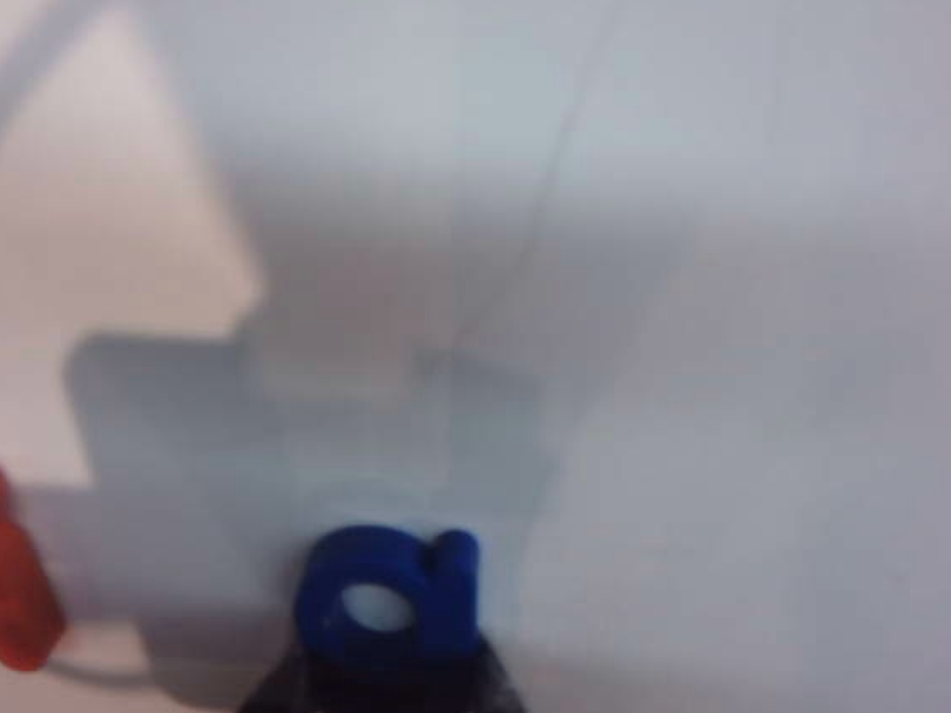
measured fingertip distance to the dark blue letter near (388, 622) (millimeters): 4
